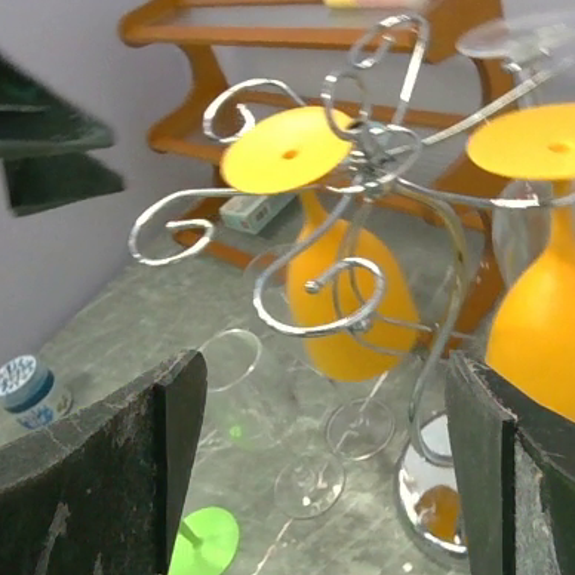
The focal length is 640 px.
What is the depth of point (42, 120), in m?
0.360
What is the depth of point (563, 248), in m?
0.288
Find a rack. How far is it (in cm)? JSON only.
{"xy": [156, 27], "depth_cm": 78.5}
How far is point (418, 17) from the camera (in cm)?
49.0
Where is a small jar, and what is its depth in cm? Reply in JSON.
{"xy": [25, 387], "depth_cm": 72.0}
